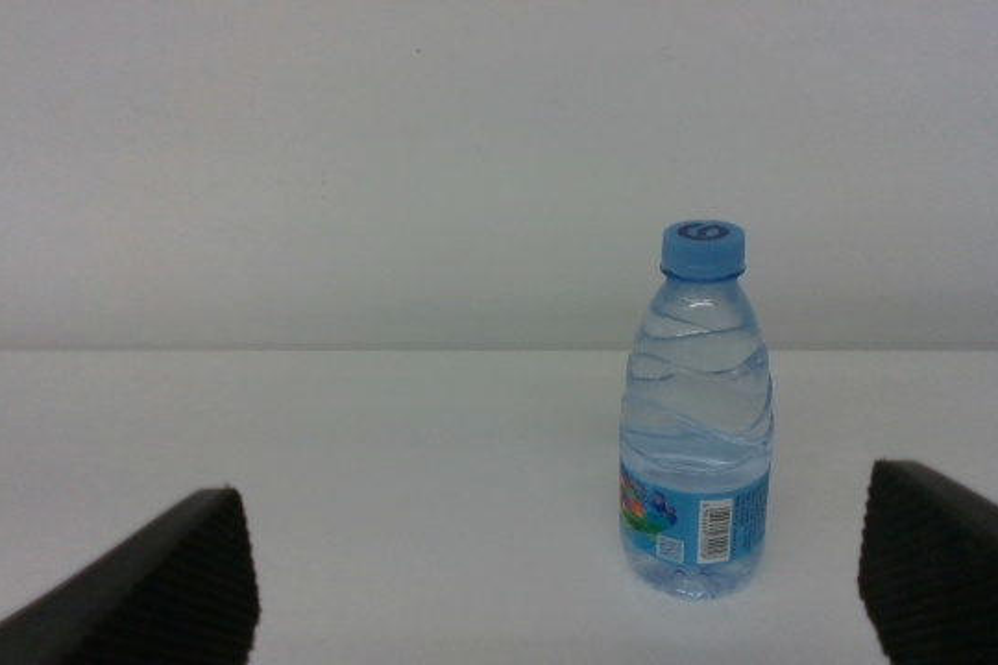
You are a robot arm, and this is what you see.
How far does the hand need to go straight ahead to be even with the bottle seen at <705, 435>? 20.3cm
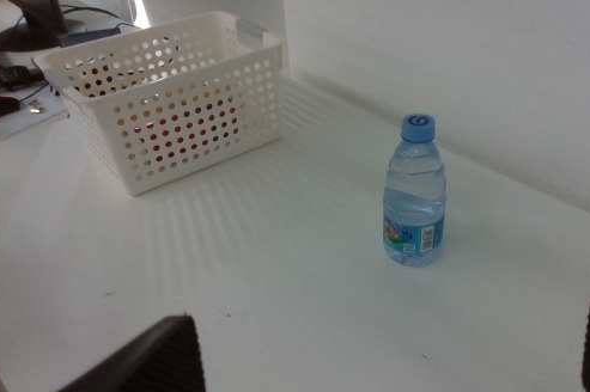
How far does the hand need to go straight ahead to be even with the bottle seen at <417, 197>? 40.3cm
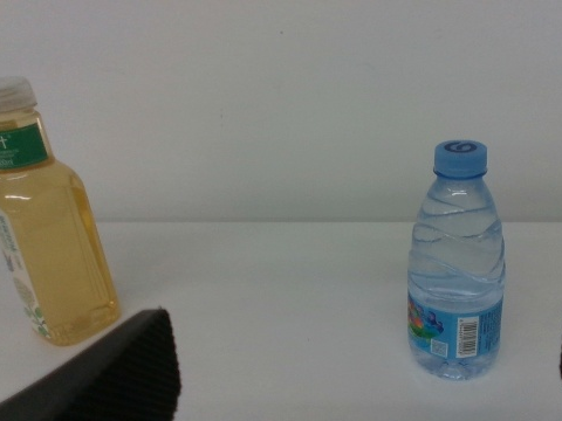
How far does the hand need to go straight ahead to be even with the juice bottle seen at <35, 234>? 25.9cm
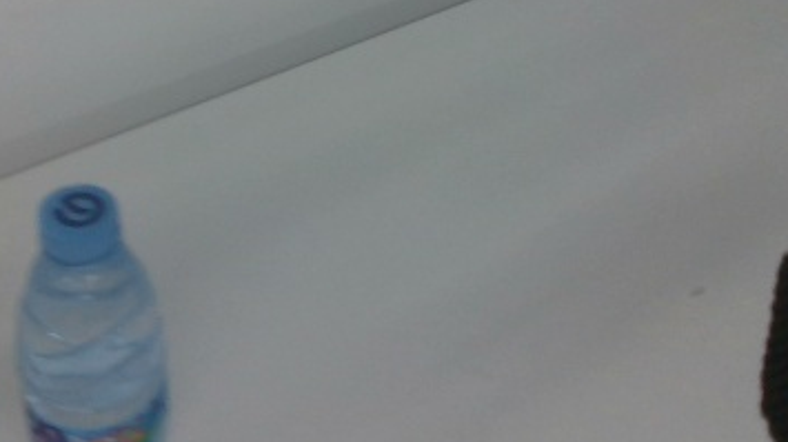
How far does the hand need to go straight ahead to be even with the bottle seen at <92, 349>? 25.9cm
